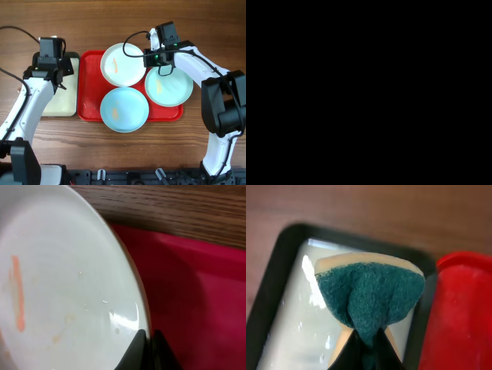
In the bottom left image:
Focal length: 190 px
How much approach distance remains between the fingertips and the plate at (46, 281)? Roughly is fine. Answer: 5 cm in the pointing direction.
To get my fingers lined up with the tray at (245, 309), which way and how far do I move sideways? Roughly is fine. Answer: Close to 5 cm to the right.
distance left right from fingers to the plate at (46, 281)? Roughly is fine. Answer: From here, 7 cm to the left.
